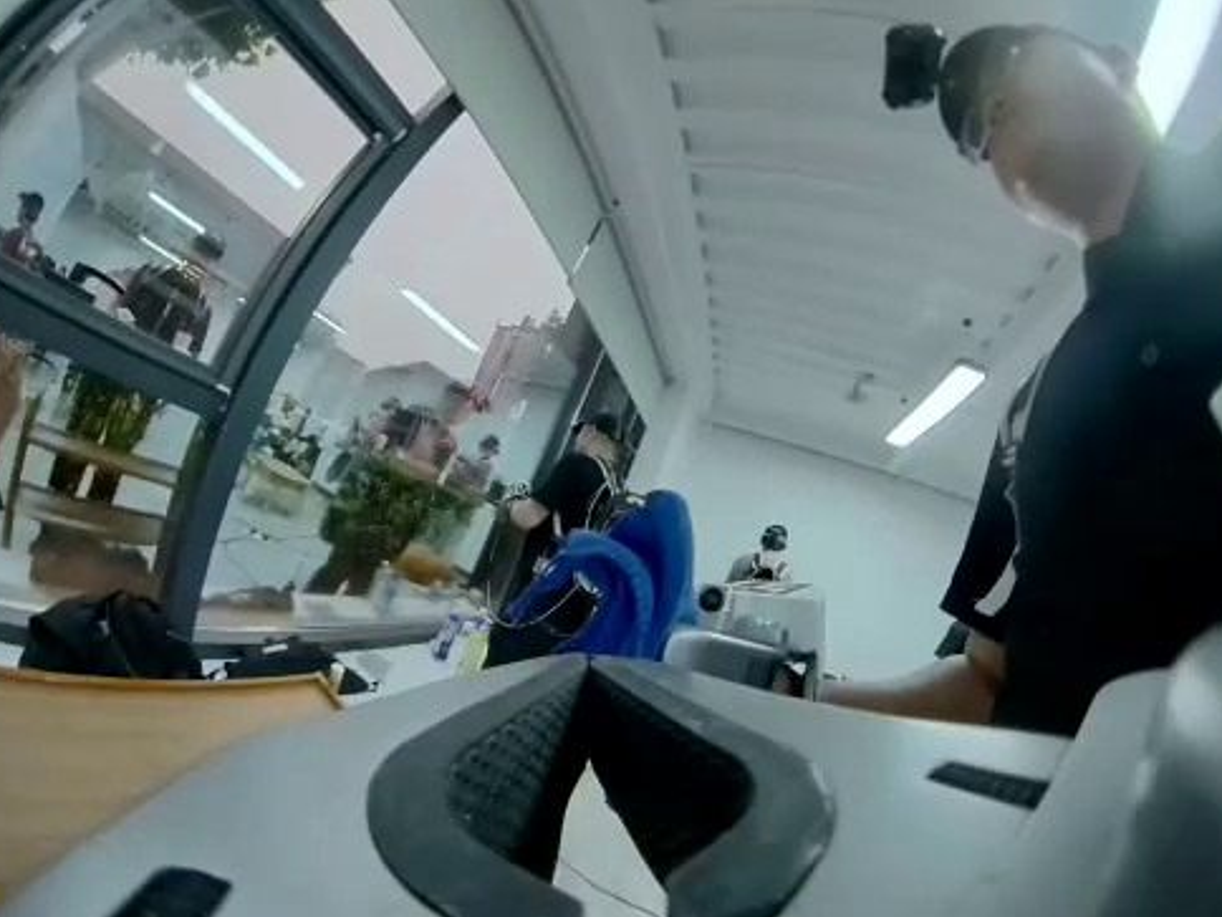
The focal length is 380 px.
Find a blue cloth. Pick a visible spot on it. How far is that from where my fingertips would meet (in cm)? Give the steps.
Where the fingertips would meet: at (602, 649), depth ≈ 11.0 cm
Blue cloth: at (640, 567), depth ≈ 14.1 cm
Forward = object depth - fingertip depth = 14.1 - 11.0 = 3.1 cm
Right of the fingertips ≈ 1.6 cm
Down from the fingertips ≈ -1.8 cm
Distance = sqrt(forward^2 + right^2 + down^2) = sqrt(3.1^2 + 1.6^2 + (-1.8)^2) = 3.9 cm
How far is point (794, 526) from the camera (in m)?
3.094
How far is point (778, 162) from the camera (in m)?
1.304
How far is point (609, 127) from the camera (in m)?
1.221
